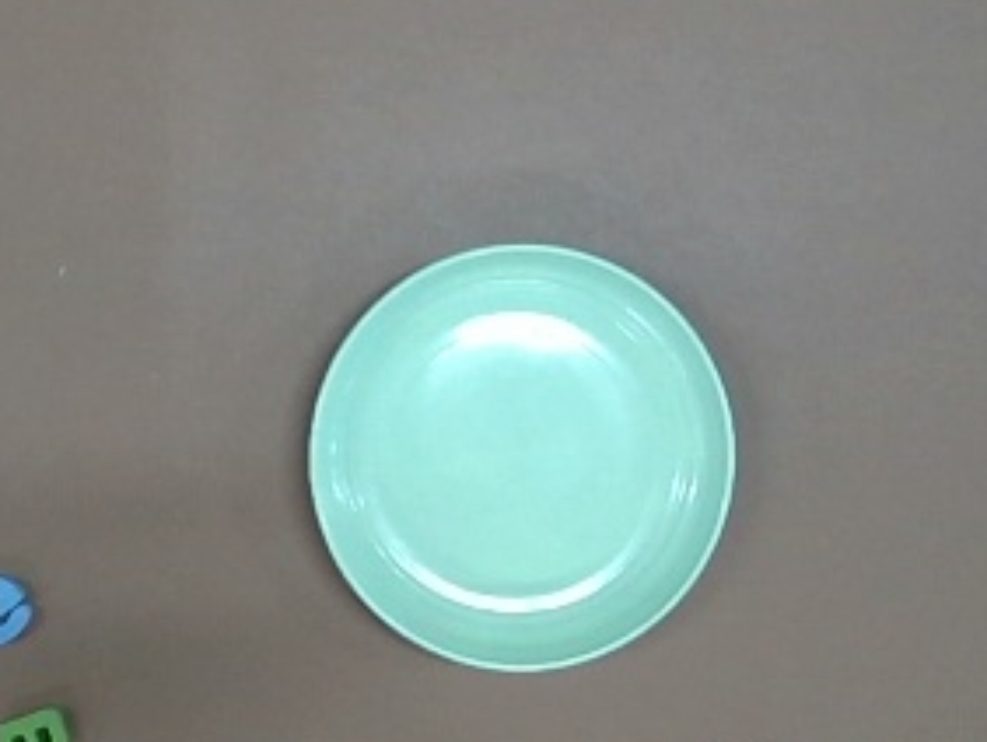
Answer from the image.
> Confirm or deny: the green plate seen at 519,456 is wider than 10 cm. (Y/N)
Y.
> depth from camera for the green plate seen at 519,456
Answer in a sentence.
From where the picture was taken, the green plate seen at 519,456 is about 25.5 in away.
